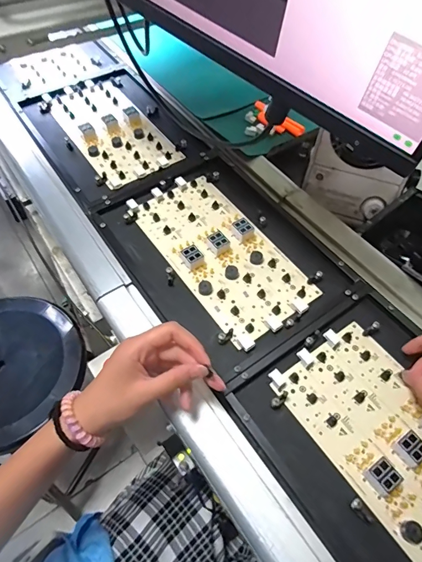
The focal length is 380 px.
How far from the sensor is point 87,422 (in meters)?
0.333

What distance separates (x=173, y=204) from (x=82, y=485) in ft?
2.741

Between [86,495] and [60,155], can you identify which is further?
[86,495]

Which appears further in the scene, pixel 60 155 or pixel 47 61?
pixel 47 61

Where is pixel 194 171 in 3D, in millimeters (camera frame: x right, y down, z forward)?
(-26, -170, 587)

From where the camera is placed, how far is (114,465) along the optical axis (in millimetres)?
1034

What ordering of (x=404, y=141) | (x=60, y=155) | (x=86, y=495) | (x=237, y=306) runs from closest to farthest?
(x=404, y=141)
(x=237, y=306)
(x=60, y=155)
(x=86, y=495)

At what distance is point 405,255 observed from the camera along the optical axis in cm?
54.5

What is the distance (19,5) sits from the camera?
56.1 centimetres

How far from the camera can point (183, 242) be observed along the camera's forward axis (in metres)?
0.511

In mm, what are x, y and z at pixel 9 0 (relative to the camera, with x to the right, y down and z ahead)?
(-290, -405, 547)

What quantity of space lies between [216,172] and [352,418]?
1.249 ft

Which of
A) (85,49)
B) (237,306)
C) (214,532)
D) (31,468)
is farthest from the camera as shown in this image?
(85,49)

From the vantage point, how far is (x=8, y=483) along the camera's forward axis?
0.339 metres

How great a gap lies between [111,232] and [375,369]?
0.368m

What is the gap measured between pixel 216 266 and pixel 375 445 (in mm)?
263

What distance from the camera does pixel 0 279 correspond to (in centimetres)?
145.1

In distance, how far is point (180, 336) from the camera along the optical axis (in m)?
0.342

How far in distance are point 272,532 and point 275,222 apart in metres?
0.361

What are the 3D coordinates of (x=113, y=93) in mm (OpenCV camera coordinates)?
(-178, -342, 691)

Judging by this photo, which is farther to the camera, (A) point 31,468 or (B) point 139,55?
(B) point 139,55

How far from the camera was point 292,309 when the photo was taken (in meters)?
0.454

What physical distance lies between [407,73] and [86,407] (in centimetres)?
36.2
